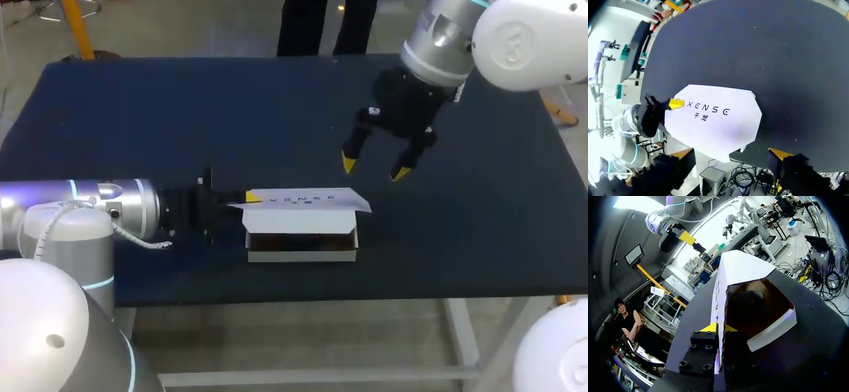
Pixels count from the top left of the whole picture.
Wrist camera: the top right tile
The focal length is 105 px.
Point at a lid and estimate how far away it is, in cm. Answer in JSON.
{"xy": [712, 120], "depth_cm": 22.7}
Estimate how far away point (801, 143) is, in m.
0.22
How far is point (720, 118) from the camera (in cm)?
22.5
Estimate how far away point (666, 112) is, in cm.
27.4
